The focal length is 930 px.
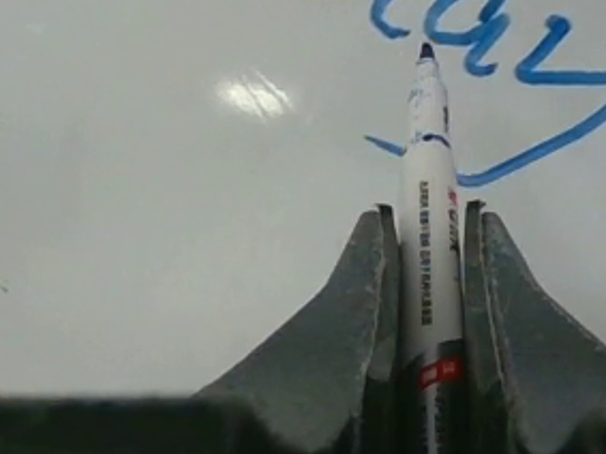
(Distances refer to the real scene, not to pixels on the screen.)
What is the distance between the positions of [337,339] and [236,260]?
0.185 metres

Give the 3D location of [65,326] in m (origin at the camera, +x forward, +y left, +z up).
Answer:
(0.314, 0.073, -0.031)

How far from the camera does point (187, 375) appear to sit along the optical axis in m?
0.303

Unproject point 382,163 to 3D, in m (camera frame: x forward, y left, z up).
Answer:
(0.241, -0.021, 0.017)

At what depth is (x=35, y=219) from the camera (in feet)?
0.978

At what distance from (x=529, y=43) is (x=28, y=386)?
0.212 m

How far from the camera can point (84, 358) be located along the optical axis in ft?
1.041

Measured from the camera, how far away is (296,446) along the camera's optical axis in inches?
1.70

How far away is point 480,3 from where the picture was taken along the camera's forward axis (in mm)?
210

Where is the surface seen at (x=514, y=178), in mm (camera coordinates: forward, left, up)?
(228, -54, 12)

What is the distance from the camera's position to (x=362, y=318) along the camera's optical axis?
0.096 meters

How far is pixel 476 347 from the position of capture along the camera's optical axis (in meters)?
0.088

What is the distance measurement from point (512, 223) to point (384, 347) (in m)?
0.152

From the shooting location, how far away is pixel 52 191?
290 millimetres

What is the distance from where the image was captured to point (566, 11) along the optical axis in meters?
0.203

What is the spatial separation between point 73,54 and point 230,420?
242 millimetres

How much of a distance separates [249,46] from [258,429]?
0.696ft
